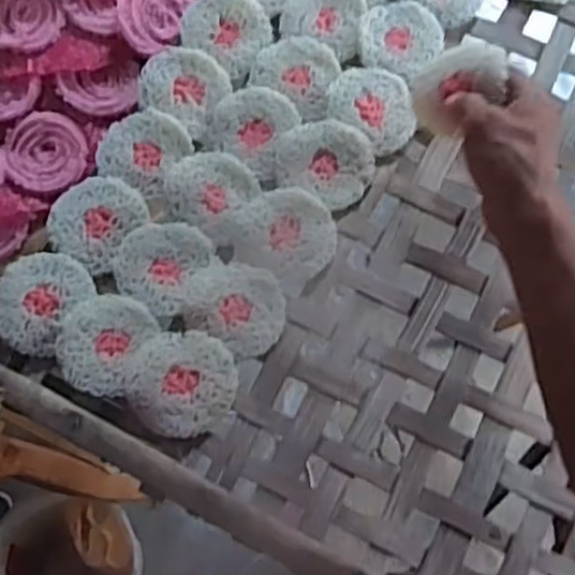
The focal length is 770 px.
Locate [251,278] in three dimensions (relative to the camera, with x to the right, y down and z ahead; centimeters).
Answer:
(-2.8, -0.7, 59.0)

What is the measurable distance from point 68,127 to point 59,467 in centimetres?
38.2

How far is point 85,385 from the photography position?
0.553 meters

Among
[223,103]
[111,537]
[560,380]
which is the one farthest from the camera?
[111,537]

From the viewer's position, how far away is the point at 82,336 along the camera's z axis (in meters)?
0.563

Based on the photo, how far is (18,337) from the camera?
0.559m

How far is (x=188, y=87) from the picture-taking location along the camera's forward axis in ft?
2.066

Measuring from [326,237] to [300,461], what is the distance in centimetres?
17.4

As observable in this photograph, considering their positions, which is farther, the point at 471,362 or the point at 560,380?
the point at 471,362

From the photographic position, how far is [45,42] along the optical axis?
2.134ft

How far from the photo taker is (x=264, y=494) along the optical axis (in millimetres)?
546

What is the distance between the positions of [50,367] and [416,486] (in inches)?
11.13

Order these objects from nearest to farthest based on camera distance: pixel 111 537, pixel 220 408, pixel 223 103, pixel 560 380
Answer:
pixel 560 380
pixel 220 408
pixel 223 103
pixel 111 537

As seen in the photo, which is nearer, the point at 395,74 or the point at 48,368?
the point at 48,368

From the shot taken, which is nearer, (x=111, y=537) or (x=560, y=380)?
(x=560, y=380)

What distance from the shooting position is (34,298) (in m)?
0.566

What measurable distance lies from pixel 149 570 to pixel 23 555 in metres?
0.235

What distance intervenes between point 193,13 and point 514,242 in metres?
0.326

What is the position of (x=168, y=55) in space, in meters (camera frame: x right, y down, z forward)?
(-0.097, -0.190, 0.630)

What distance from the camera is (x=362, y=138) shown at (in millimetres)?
632

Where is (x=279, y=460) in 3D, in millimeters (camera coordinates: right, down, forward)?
(-6, 125, 554)

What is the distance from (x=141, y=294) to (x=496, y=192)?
10.40 inches

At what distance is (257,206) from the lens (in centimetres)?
61.0
